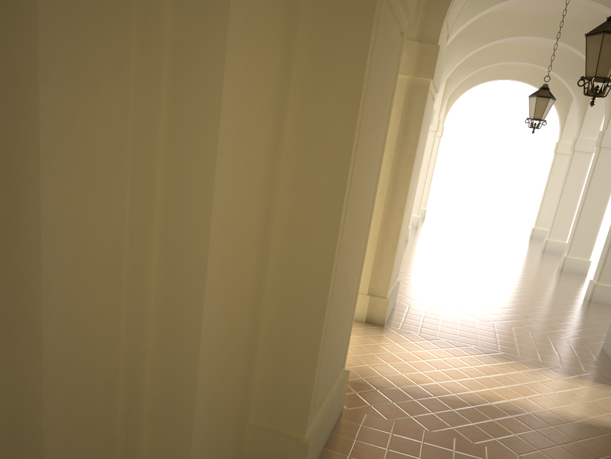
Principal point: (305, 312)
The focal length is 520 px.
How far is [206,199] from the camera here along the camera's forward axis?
260 cm

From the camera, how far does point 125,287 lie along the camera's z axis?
262 centimetres

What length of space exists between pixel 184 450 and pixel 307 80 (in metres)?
2.38

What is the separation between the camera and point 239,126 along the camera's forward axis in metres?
2.69

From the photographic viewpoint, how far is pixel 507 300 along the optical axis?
1099cm

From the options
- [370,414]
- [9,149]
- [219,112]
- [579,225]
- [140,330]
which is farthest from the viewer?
[579,225]

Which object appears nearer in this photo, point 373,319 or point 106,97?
point 106,97

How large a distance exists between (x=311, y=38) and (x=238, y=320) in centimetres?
179

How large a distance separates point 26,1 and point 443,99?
19249 mm

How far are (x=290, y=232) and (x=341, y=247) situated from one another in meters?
0.37

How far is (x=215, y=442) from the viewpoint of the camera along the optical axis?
3397mm

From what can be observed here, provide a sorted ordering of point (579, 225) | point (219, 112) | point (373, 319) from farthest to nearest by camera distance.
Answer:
point (579, 225) → point (373, 319) → point (219, 112)

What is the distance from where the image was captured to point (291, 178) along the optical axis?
3464mm

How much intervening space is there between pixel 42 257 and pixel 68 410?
0.76 m

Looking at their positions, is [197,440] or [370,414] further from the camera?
[370,414]

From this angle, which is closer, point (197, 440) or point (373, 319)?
point (197, 440)

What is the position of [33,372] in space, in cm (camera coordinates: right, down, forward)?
(-115, 25, 220)

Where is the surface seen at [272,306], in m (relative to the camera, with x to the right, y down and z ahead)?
(-0.23, -0.05, 3.74)

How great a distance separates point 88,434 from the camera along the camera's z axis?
260 cm

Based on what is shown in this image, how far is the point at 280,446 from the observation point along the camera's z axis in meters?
3.98

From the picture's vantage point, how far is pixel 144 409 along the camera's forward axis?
3021 mm

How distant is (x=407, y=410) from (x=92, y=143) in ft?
14.1

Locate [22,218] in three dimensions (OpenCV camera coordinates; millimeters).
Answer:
(-1090, -363, 2011)
